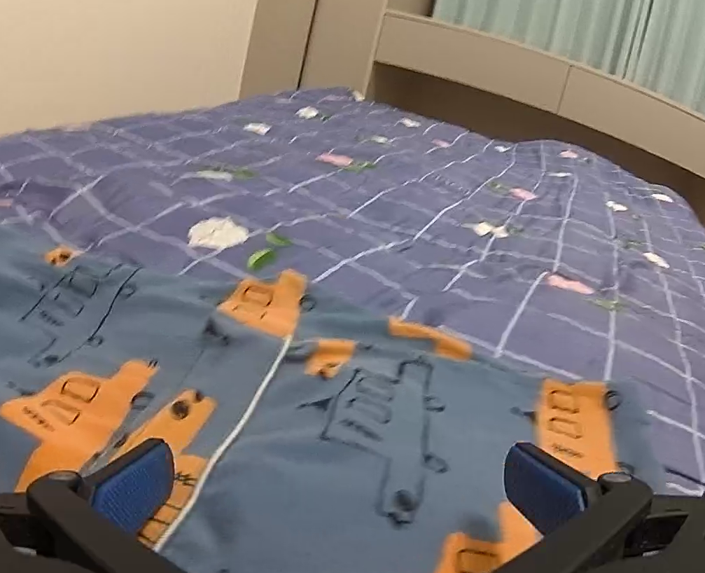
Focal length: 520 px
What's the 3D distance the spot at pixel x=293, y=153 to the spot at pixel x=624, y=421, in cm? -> My estimate is 52.2 cm.
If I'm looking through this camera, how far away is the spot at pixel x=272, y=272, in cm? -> Approximately 33.4 cm.
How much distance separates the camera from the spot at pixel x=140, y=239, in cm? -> I'd say 33.7 cm.
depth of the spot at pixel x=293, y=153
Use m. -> Depth: 0.642 m.
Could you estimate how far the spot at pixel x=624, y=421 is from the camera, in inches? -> About 8.8 in.
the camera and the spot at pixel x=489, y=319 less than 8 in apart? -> No
